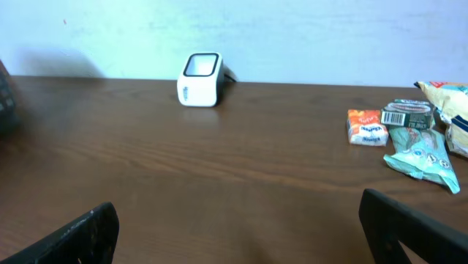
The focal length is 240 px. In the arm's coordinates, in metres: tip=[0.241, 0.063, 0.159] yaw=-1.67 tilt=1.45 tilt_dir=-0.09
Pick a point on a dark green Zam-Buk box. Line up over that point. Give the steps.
Dark green Zam-Buk box: pixel (405, 113)
Spot straight below the gripper: below the picture
Offset right in the picture ≈ 0.252 m
Offset up in the picture ≈ 0.252 m
Picture right, in the arm's axes = (cos(yaw), sin(yaw)) = (cos(-1.67), sin(-1.67)) = (-0.099, -0.995)
Picture up, in the arm's axes = (-sin(yaw), cos(yaw)) = (0.995, -0.099)
Move = offset right × picture right + offset up × picture up = 0.252 × (-0.099, -0.995) + 0.252 × (0.995, -0.099) = (0.226, -0.276) m
Target = tip + move = (0.241, 0.063) + (0.226, -0.276) = (0.467, -0.213) m
Distance to move = √(0.226² + (-0.276)²) = 0.357 m
Already lined up (within 0.02 m)? 0.357 ≥ 0.02, so no
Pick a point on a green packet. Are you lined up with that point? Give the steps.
Green packet: pixel (420, 158)
Spot straight below the gripper: below the picture
Offset right in the picture ≈ 0.234 m
Offset up in the picture ≈ 0.177 m
Picture right, in the arm's axes = (cos(yaw), sin(yaw)) = (cos(-1.67), sin(-1.67)) = (-0.099, -0.995)
Picture up, in the arm's axes = (-sin(yaw), cos(yaw)) = (0.995, -0.099)
Move = offset right × picture right + offset up × picture up = 0.234 × (-0.099, -0.995) + 0.177 × (0.995, -0.099) = (0.153, -0.250) m
Target = tip + move = (0.241, 0.063) + (0.153, -0.250) = (0.394, -0.187) m
Distance to move = √(0.153² + (-0.250)²) = 0.293 m
Lined up (within 0.02 m)? 0.293 ≥ 0.02, so no
